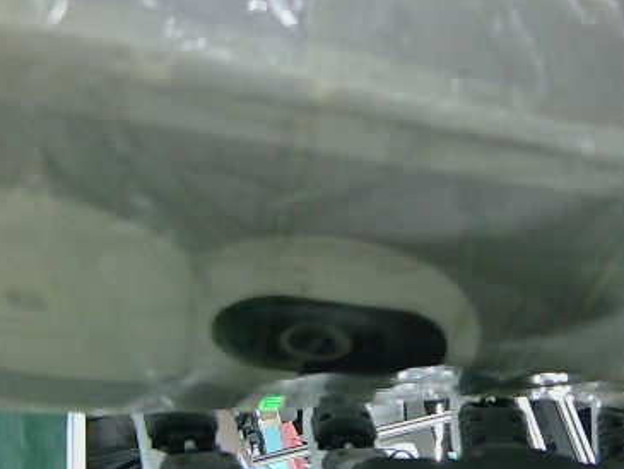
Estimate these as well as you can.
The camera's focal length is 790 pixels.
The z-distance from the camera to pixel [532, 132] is 13.4 cm.
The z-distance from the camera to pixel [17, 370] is 19.4 cm.
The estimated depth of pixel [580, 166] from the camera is 13.6 cm.
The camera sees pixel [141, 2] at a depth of 13.2 cm.
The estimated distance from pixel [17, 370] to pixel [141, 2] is 10.1 cm.
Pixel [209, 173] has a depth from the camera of 14.1 cm.
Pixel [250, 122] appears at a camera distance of 13.1 cm.
